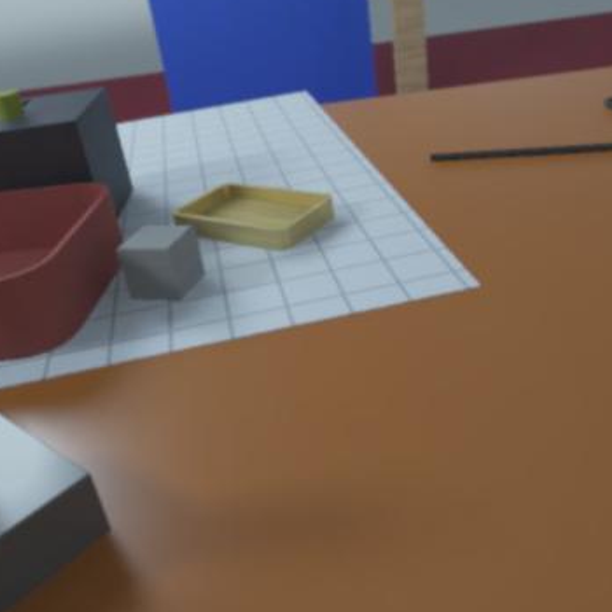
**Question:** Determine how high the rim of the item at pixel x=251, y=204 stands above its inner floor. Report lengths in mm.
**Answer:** 8 mm.

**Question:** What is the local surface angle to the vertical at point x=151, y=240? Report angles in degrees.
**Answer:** 89 degrees.

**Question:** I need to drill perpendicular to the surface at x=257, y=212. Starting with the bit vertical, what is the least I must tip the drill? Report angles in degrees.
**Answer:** 0 degrees.

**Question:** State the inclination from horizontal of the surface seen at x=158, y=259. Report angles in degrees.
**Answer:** 89 degrees.

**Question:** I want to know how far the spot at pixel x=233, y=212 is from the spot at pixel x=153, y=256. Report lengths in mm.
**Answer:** 95 mm.

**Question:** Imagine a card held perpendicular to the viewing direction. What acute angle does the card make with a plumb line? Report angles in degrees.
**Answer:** 29 degrees.

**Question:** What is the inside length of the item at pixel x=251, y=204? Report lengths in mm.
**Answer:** 71 mm.

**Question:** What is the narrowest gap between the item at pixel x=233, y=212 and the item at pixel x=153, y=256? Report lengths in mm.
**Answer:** 32 mm.

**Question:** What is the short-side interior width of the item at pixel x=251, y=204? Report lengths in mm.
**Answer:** 42 mm.

